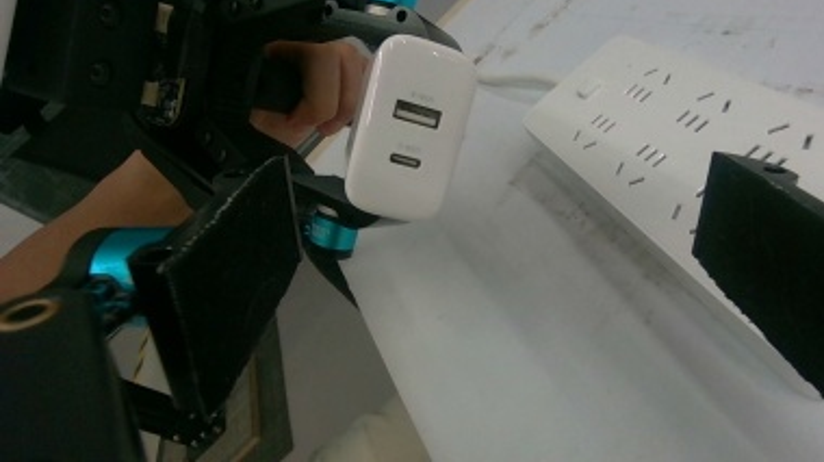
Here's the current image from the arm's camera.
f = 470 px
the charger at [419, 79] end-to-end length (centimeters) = 4.6
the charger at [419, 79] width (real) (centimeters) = 2.8
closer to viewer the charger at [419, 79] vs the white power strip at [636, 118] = charger
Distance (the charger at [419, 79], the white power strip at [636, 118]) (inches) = 6.6
